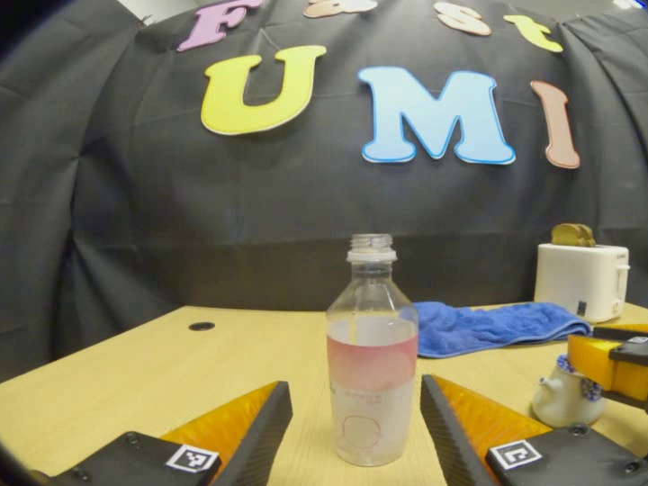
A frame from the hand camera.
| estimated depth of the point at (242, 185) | 636 millimeters |
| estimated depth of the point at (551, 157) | 587 millimeters |
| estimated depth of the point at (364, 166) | 619 millimeters |
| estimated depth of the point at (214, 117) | 635 millimeters |
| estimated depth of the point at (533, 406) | 184 millimeters |
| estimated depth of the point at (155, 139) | 641 millimeters |
